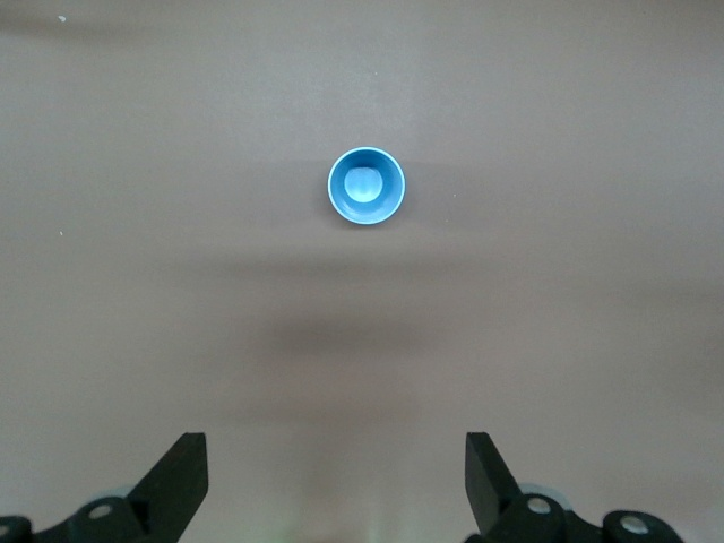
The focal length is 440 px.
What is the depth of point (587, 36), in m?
0.522
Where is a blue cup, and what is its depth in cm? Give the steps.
Position in the image: (365, 186)
Opposite edges: (366, 147), (366, 224)
Span in the image = 224 − 147 = 77 px
Physical span ≈ 9.0 cm
Distance from the camera = focal length × physical span ÷ span in the image = 440 × 9.0 ÷ 77 = 51.4 cm
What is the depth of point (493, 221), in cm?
57.3
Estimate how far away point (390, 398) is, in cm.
62.8
